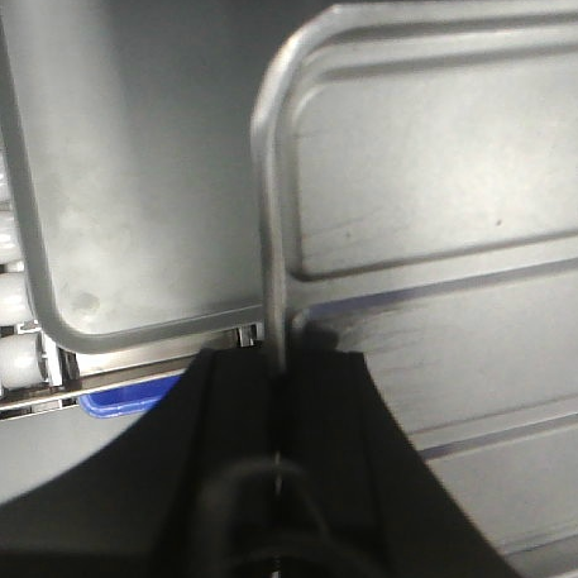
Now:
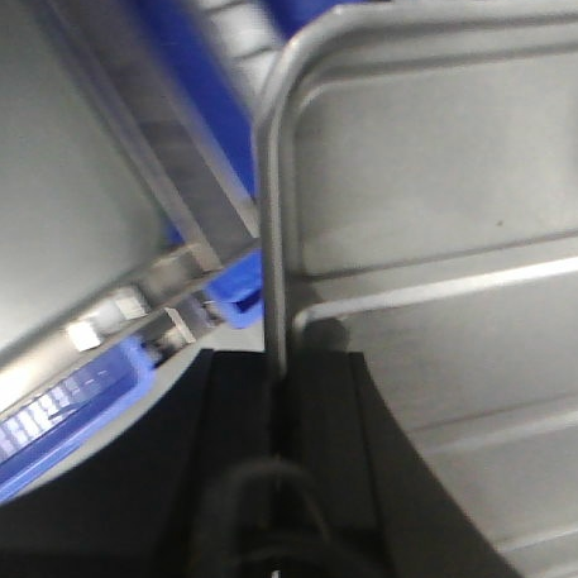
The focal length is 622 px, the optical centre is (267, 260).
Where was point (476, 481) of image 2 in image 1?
[476, 480]
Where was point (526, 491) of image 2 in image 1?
[527, 490]
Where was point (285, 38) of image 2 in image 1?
[282, 39]
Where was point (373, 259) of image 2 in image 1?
[373, 257]
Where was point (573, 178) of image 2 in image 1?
[573, 176]
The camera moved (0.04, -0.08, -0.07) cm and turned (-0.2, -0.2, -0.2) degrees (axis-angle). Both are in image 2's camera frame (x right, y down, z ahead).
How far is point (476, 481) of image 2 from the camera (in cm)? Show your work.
In image 1: (476, 480)
Lens distortion: small
Corrected for the turn = (476, 480) rotated by (0.2, 0.2, 0.2) degrees = (477, 479)
Parallax in y = 479 - 481 = -2 px, too small to triangulate
Depth by eye ≈ 15.7 cm
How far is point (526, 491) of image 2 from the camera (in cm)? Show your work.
In image 1: (527, 490)
Lens distortion: small
Corrected for the turn = (527, 490) rotated by (0.2, 0.2, 0.2) degrees = (528, 489)
Parallax in x = 528 - 526 = 2 px, too small to triangulate
Depth by eye ≈ 16.2 cm
